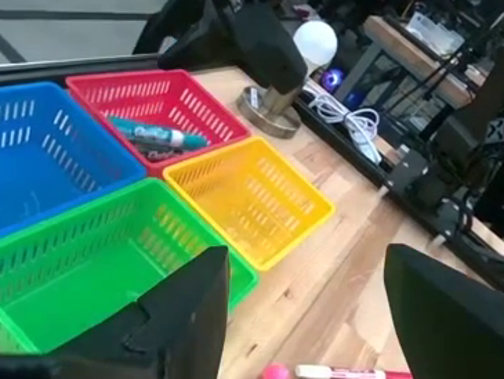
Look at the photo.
Which way do you tap the red marker at (318, 372), right or left in this view, to open the gap between it and the blue marker at (140, 132)?
A: right B: left
Answer: A
Moving the blue marker at (140, 132) away from the photo's centre by pushing: which side is the pusher on, left or right?
A: left B: right
Answer: B
